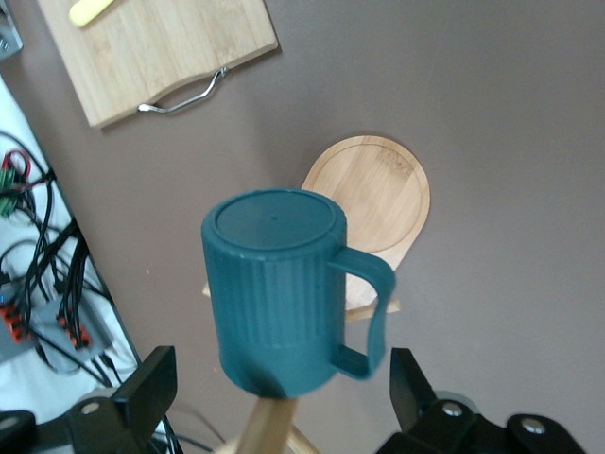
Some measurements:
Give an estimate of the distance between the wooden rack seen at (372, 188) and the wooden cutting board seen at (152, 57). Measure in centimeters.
28.5 centimeters
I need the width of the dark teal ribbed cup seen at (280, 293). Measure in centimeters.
9.6 centimeters
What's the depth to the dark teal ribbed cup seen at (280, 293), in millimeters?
175 millimeters
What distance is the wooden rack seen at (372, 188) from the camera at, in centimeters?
40.4 centimeters
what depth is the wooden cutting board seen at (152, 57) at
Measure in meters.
0.405 meters
